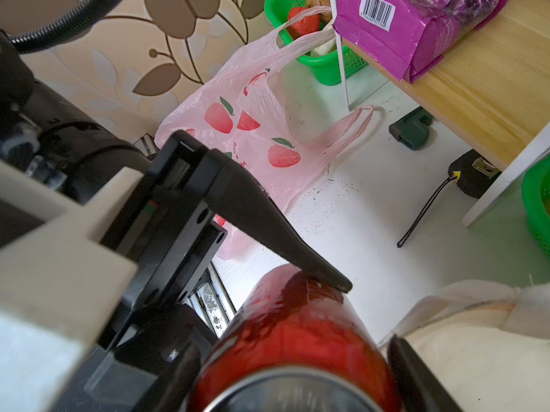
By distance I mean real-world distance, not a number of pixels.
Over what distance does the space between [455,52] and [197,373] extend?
393mm

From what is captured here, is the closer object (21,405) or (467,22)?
(21,405)

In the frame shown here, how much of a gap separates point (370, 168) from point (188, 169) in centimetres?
40.6

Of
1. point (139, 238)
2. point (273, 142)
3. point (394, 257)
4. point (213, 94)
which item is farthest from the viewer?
point (213, 94)

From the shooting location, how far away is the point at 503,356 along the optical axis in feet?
1.040

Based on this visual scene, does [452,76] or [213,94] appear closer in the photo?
[452,76]

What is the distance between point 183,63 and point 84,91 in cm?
20.7

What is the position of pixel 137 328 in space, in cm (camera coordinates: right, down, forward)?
(-6.5, 5.5, 13.5)

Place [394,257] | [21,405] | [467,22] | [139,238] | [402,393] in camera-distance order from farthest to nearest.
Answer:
[394,257] → [467,22] → [139,238] → [402,393] → [21,405]

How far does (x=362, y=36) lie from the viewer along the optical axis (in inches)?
12.76

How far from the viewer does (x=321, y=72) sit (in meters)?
0.517

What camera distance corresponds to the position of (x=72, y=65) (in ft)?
1.757

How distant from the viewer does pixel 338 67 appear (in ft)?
1.645

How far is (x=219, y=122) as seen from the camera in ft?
1.681

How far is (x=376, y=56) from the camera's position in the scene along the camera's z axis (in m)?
0.317

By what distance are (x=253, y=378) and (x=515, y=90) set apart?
0.363 meters

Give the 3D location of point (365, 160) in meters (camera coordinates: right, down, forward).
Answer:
(0.166, -0.078, 0.474)

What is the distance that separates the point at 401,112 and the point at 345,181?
0.532 feet

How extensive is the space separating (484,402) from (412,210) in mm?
244

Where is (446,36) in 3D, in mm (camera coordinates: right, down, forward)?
(184, -170, 273)

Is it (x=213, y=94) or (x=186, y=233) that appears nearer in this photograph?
(x=186, y=233)

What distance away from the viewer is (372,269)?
407 mm

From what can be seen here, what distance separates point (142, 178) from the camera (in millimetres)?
117
